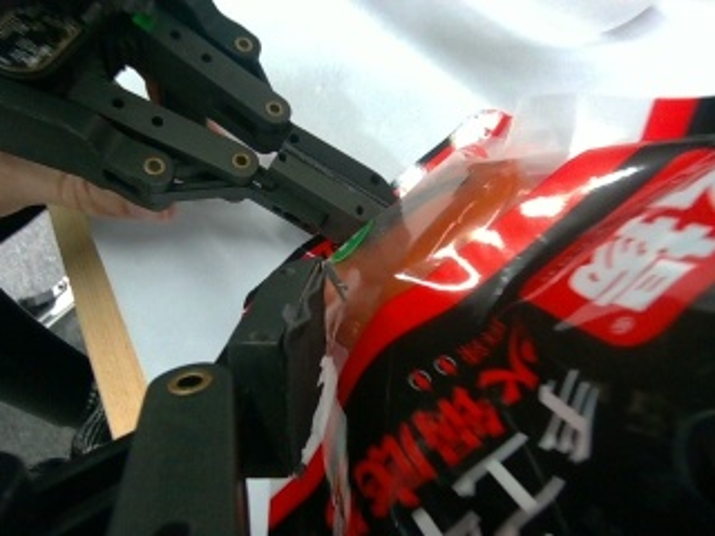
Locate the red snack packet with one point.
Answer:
(590,369)

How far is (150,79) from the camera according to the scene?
0.515ft

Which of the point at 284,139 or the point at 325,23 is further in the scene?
the point at 325,23

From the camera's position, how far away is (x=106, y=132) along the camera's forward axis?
0.429ft

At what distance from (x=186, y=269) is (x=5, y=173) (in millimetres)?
64

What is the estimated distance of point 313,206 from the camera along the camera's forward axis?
15.0cm

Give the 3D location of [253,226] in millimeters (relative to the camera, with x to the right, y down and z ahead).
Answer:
(-40, -16, 193)

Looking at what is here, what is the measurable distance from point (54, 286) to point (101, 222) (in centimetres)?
112.0

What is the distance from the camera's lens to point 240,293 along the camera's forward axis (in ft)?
0.595

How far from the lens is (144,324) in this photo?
0.192m

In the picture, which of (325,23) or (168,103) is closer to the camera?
(168,103)

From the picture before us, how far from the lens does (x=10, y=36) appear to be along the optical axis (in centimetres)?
12.5

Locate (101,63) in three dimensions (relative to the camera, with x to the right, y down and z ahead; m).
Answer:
(-0.072, -0.058, 0.143)

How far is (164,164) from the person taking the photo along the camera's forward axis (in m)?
0.135

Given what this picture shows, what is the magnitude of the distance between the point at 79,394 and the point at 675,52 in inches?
18.74

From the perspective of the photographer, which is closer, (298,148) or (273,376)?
(273,376)

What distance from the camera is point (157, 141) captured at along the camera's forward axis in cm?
13.6

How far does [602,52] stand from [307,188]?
0.388 ft
